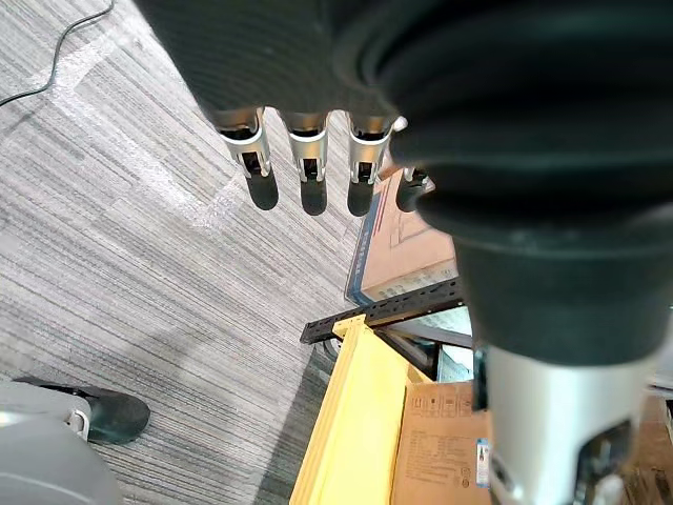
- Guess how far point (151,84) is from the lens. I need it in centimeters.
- about 69.4 centimeters
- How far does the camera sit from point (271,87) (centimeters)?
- about 7.6 centimeters
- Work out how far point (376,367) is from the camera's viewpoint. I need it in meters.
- about 0.583 meters
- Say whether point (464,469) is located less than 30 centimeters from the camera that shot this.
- no
